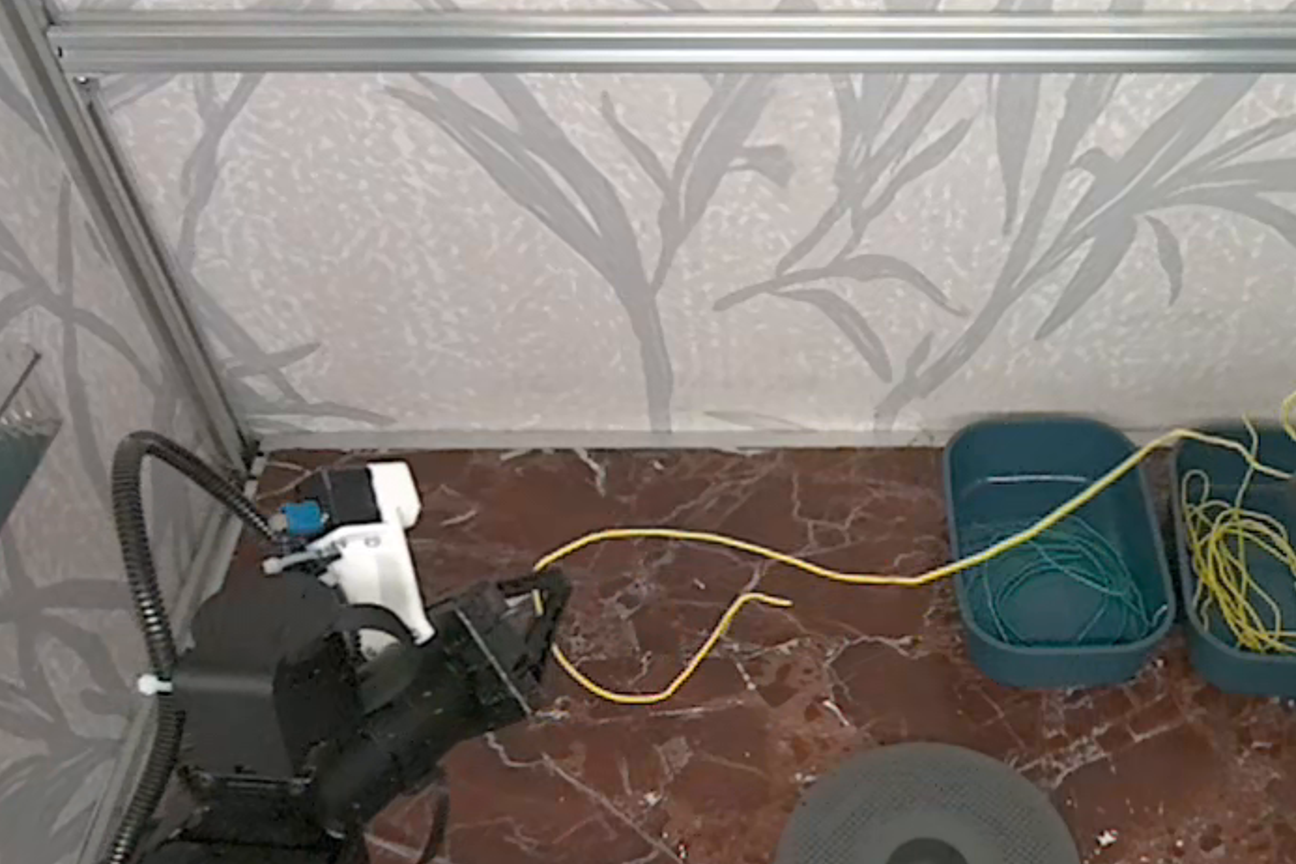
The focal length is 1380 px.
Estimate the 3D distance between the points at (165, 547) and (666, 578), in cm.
44.0
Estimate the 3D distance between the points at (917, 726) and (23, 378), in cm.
63.0
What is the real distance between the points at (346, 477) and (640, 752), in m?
0.431
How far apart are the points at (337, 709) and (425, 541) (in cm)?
62.2
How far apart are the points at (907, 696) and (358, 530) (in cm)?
52.6
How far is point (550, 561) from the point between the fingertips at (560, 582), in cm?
1.3
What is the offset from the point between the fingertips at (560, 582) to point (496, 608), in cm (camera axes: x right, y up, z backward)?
-1.2, -1.1, 9.1
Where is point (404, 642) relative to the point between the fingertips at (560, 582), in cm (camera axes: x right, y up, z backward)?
-5.7, -2.7, 8.6
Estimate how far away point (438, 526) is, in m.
1.187
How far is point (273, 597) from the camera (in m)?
0.567
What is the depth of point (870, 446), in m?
1.259
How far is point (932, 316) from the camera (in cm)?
118.6
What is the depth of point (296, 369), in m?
1.220
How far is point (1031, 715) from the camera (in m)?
1.060
